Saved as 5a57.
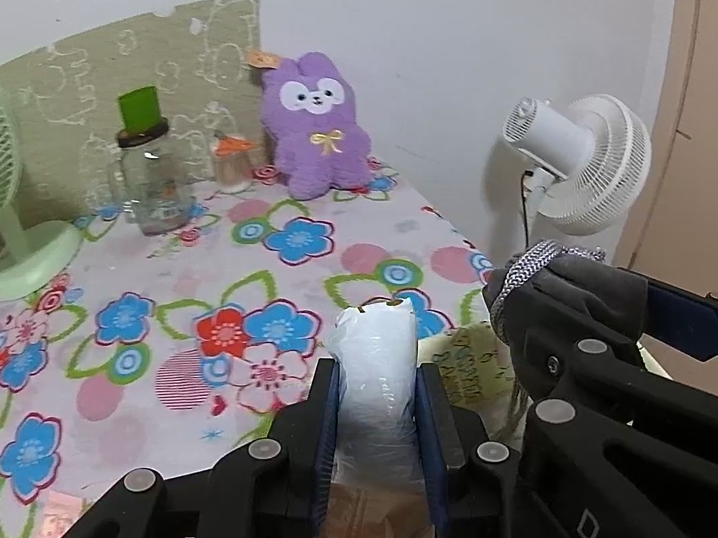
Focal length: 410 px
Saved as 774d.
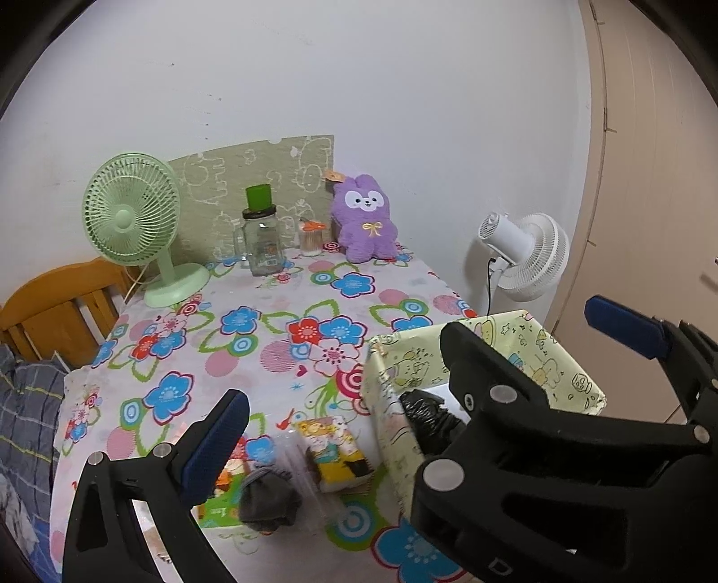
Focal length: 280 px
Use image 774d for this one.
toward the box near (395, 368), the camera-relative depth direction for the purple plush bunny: closer
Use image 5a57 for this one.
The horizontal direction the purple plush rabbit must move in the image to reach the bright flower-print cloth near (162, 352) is left.
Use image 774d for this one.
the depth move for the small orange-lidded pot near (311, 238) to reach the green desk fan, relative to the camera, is closer
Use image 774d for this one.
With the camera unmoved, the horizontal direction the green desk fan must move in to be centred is right.
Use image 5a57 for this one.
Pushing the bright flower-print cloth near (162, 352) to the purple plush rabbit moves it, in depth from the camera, farther
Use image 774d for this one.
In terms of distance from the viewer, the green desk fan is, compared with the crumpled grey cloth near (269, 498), farther.
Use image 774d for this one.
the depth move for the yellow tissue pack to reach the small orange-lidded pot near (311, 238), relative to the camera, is farther
